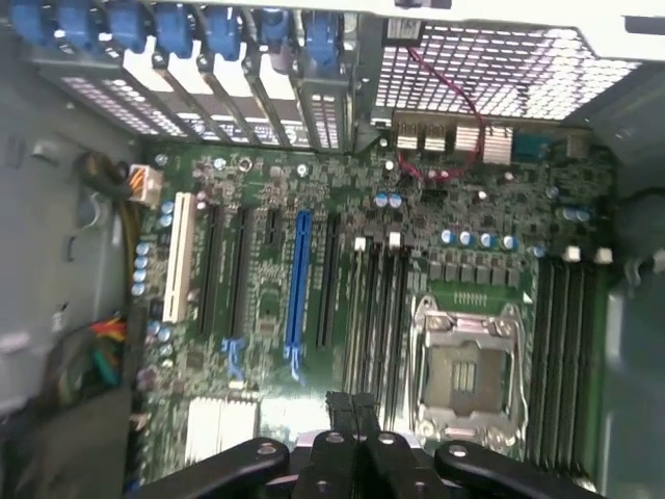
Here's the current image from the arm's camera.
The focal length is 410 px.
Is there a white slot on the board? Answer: Yes, there is a white slot on the left side of the board.
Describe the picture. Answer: A black gripper reaches into an open computer case, over a green motherboard with a CPU socket, memory slots and expansion slots.
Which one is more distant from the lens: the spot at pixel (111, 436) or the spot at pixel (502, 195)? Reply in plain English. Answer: The spot at pixel (502, 195) is deeper.
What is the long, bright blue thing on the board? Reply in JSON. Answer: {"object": "expansion slot"}
